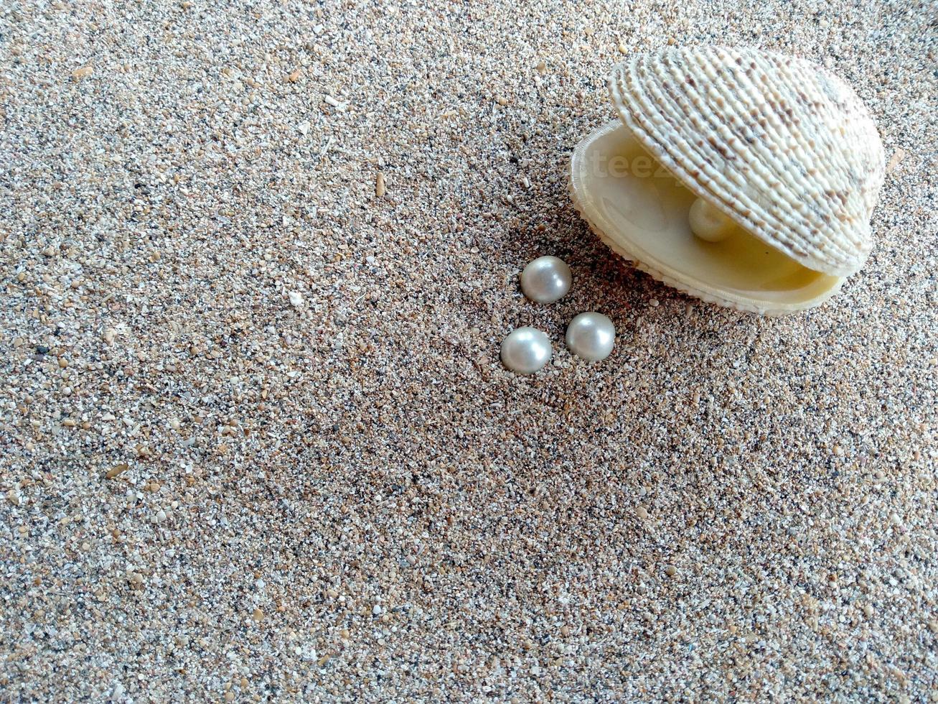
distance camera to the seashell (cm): 14.0
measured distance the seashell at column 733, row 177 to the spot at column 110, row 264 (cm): 10.2
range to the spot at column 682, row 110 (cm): 14.2
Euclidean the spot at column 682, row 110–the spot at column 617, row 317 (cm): 3.6
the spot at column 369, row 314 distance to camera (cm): 15.7
